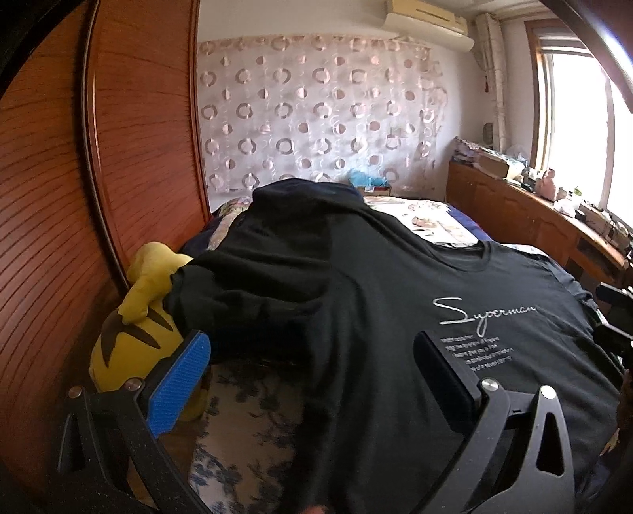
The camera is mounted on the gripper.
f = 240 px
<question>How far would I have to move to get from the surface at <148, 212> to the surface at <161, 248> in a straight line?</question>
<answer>approximately 34.2 cm</answer>
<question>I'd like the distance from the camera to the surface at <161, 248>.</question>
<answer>approximately 43.8 cm</answer>
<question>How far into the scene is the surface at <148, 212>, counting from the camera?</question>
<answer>approximately 65.9 cm</answer>
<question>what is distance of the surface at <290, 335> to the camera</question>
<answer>approximately 16.7 cm</answer>
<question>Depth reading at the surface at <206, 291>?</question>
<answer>approximately 19.1 cm</answer>
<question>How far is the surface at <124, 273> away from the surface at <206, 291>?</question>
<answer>approximately 54.1 cm</answer>
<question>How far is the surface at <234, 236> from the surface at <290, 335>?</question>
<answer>approximately 15.1 cm</answer>
